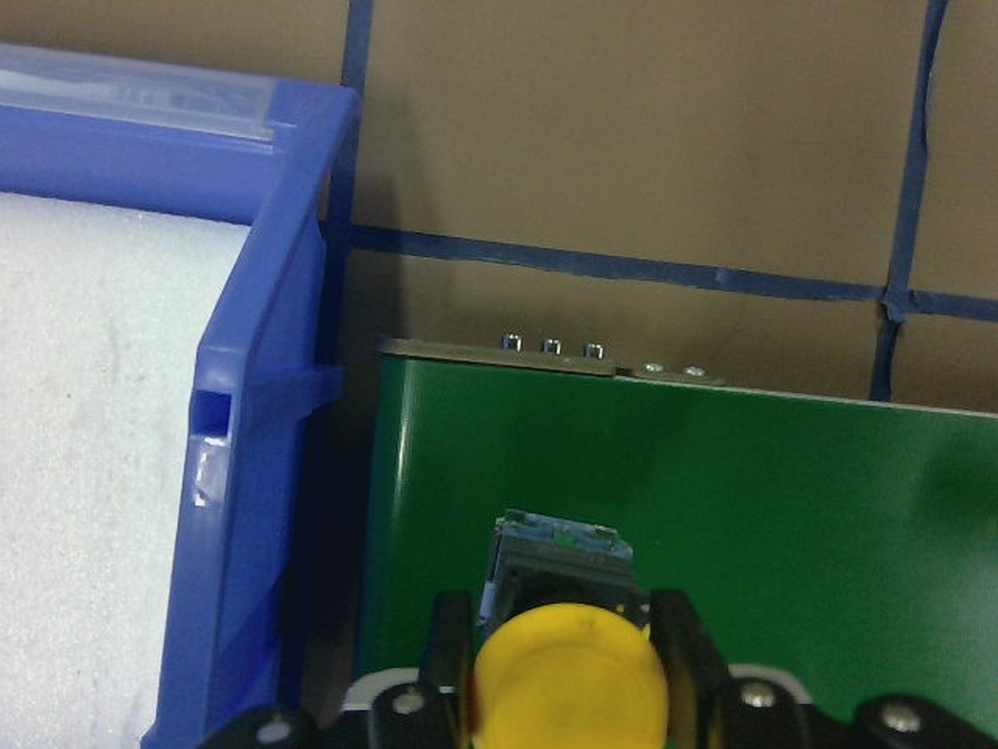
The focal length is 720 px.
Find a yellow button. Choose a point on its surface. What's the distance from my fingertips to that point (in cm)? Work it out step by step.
Where the fingertips would meet: pixel (559, 636), depth ≈ 16.0 cm
Yellow button: pixel (569, 674), depth ≈ 13.3 cm
Ahead = object depth − fingertip depth = 13.3 − 16.0 = -2.7 cm
Right of the fingertips ≈ 0.0 cm
Down from the fingertips ≈ -0.3 cm
Straight-line distance = √(ahead² + right² + down²) = √((-2.7)² + 0.0² + (-0.3)²) = 2.7 cm
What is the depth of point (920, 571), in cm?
25.2
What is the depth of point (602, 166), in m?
0.311
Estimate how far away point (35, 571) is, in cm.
27.7
